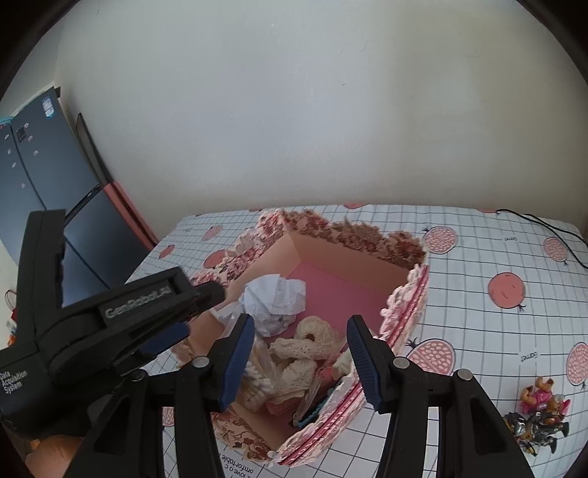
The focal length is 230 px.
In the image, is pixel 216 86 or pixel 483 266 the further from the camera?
pixel 216 86

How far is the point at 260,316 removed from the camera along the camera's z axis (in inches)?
10.49

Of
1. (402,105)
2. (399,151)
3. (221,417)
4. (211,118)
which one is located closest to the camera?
(221,417)

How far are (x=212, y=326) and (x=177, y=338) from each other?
0.146 meters

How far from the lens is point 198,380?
0.208 feet

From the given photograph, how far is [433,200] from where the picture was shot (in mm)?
428

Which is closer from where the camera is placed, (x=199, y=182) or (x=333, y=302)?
(x=333, y=302)

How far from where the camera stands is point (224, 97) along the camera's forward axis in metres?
0.460

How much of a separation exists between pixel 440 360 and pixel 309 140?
1.622ft

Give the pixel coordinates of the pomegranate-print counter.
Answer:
[495, 331]

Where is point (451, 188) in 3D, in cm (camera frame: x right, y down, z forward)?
(32.7, -15.3, 38.4)

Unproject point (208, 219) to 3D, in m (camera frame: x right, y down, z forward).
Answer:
(-0.305, -0.137, 0.720)

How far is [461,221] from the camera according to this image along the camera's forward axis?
336 millimetres

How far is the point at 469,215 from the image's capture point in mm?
336

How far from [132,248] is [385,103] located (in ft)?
5.531

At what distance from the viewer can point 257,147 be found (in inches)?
21.52

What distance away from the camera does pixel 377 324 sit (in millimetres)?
267

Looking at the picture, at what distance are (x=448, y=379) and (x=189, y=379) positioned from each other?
0.093 metres
